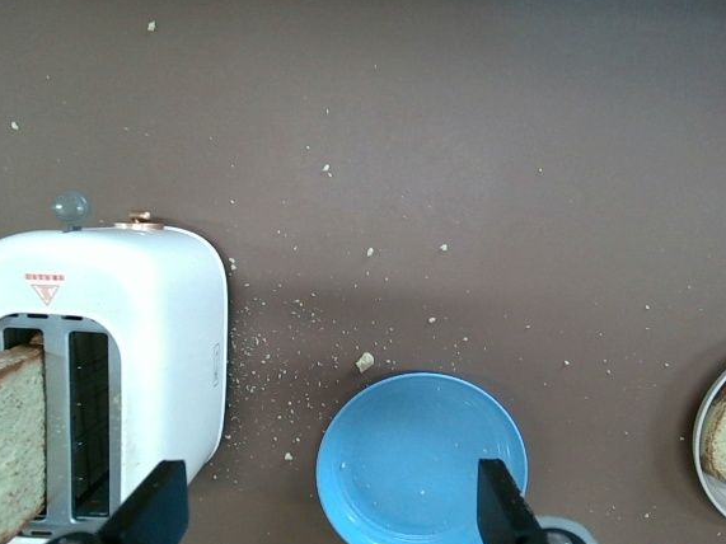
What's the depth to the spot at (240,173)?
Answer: approx. 45.2 cm
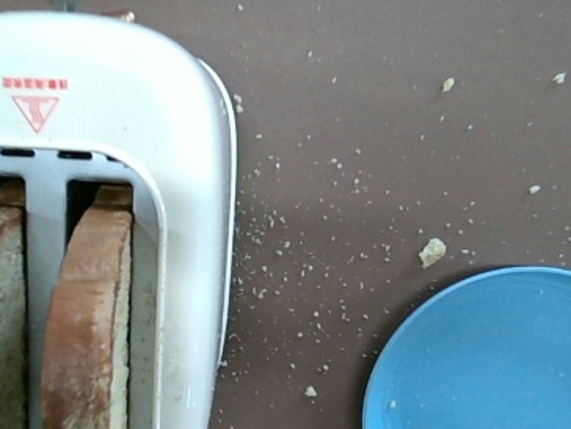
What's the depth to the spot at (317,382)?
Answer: approx. 41.0 cm
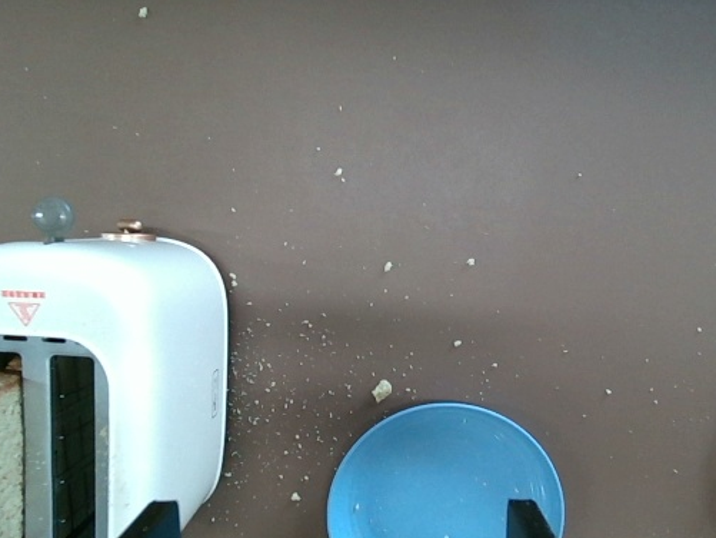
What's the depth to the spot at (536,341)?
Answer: approx. 45.5 cm
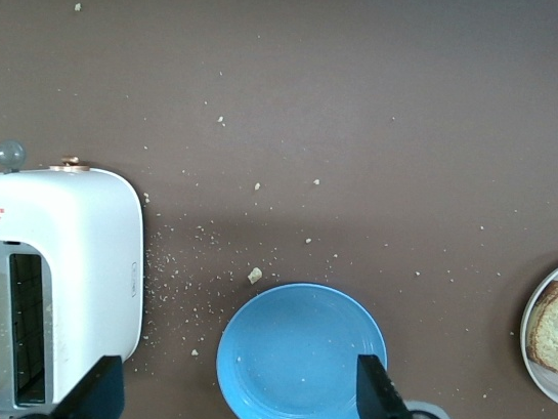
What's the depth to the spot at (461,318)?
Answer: approx. 48.1 cm
